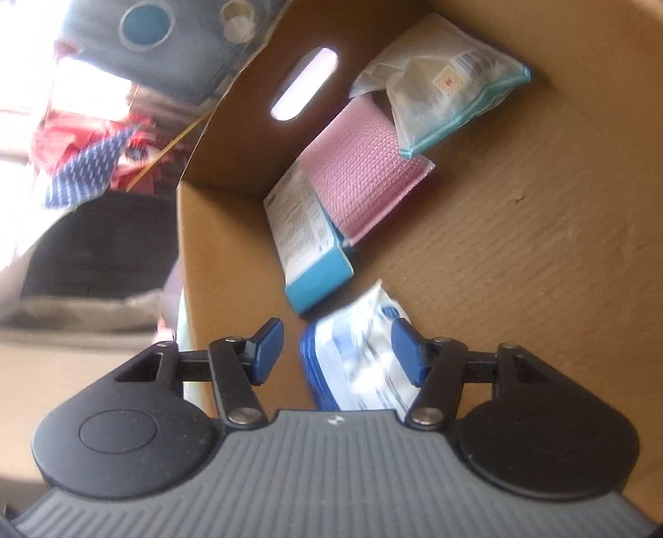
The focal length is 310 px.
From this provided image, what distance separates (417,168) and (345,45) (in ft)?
0.371

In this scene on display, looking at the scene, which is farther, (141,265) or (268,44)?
(141,265)

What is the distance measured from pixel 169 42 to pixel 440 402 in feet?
4.387

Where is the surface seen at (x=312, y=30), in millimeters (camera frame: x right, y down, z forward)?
(-18, -156, 173)

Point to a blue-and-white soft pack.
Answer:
(361, 356)

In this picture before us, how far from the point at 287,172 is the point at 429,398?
8.94 inches

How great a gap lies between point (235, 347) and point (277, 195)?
0.622 ft

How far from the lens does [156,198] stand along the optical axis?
85.6 centimetres

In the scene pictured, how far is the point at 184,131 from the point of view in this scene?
1.266 meters

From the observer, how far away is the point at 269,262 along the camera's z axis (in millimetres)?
238

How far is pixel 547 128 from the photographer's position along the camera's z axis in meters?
0.129

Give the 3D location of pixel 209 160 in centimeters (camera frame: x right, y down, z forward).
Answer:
(-10.7, -7.8, 23.2)

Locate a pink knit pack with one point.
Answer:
[361, 174]

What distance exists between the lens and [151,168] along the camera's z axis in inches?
50.50

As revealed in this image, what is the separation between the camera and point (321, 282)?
209 mm

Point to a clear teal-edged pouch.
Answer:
(448,87)

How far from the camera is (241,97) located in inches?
7.92

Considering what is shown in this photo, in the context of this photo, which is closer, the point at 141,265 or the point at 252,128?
the point at 252,128

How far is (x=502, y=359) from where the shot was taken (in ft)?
0.251

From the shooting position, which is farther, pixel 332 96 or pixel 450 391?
pixel 332 96
